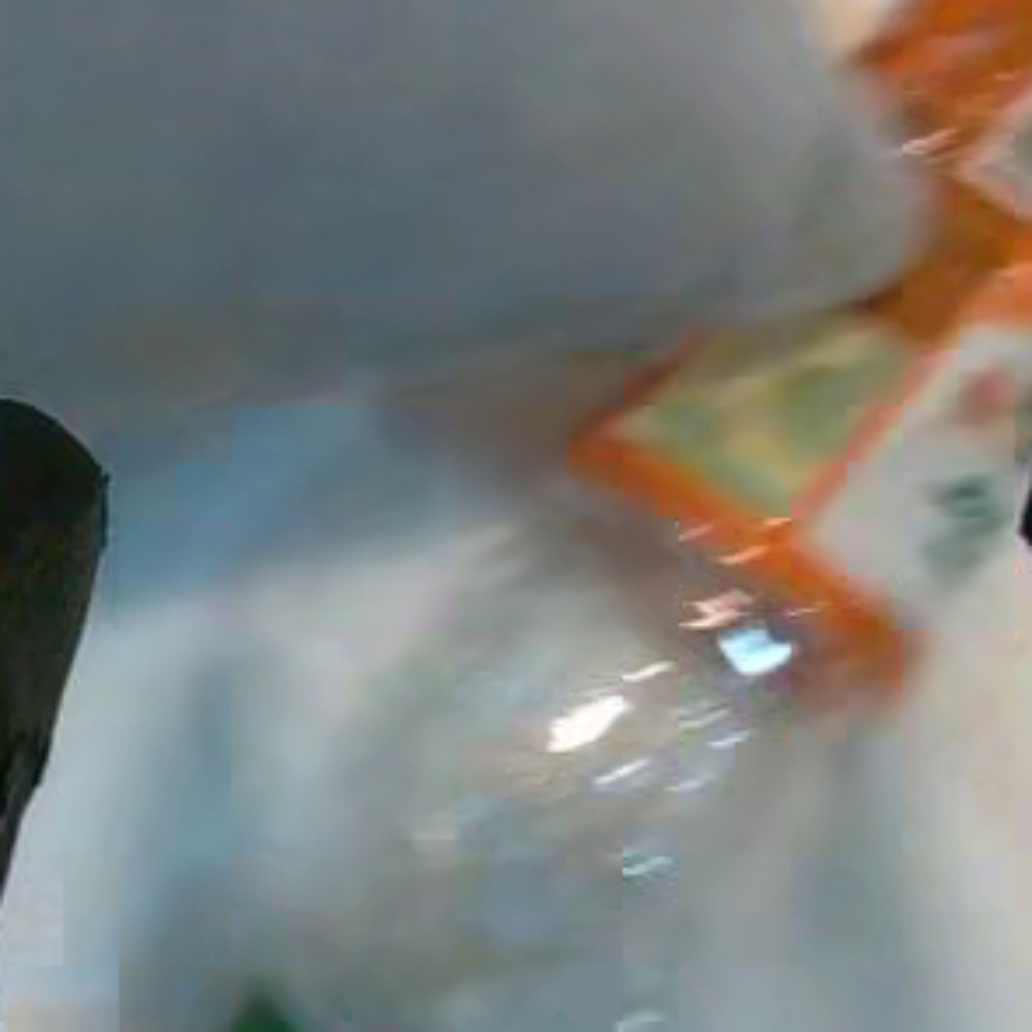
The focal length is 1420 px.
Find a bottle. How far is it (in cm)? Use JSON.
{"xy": [753, 540], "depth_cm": 16.2}
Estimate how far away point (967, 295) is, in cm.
16.5
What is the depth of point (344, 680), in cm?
19.1
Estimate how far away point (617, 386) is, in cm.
17.7
